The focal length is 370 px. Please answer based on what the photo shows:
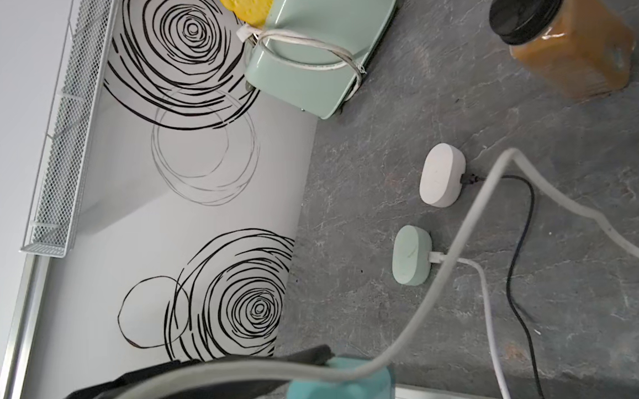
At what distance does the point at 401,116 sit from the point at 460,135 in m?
0.130

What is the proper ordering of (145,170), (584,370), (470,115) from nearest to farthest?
(584,370) → (470,115) → (145,170)

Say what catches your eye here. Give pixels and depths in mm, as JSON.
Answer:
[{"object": "mint-green oval earbud case", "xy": [412, 255], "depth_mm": 386}, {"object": "white oval earbud case", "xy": [442, 176], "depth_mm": 380}]

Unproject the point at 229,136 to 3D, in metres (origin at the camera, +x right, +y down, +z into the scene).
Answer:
(-0.171, -0.113, 0.755)

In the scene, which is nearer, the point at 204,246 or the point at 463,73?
the point at 463,73

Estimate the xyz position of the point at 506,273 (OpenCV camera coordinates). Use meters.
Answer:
(0.162, 0.060, 0.304)

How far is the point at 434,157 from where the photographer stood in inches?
15.71

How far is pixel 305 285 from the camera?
0.624m

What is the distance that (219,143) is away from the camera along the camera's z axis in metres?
0.746

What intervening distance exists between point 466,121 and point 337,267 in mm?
267

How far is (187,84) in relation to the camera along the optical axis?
727 mm

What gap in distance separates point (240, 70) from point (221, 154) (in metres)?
0.160

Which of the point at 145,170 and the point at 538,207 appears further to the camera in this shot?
the point at 145,170

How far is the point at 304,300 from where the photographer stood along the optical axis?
614 millimetres

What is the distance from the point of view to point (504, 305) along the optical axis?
297mm

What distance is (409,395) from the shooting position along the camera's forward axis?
1.132 feet

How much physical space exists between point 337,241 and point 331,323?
117mm

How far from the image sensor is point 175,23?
2.368 ft
